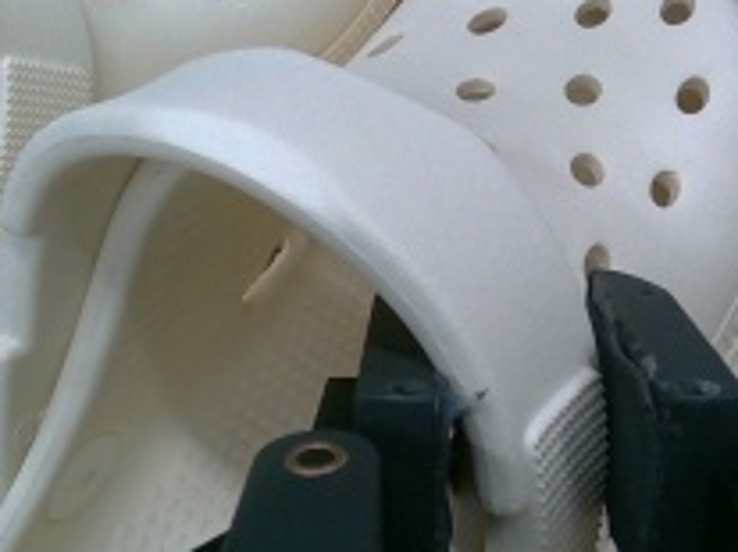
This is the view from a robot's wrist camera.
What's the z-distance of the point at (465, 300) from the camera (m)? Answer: 0.077
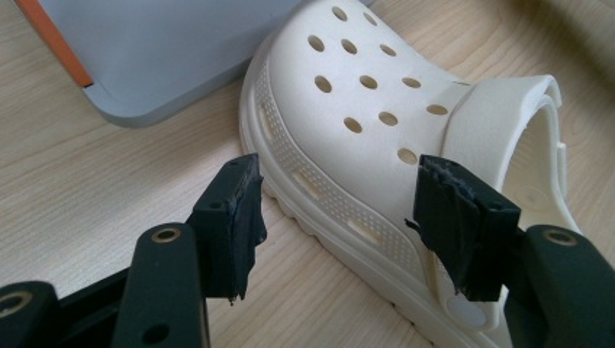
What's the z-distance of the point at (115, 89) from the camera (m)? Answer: 0.176
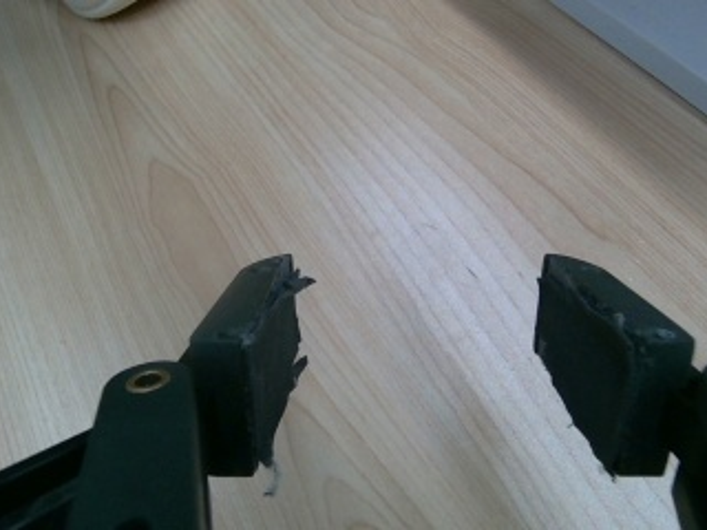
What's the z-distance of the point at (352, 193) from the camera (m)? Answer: 0.198
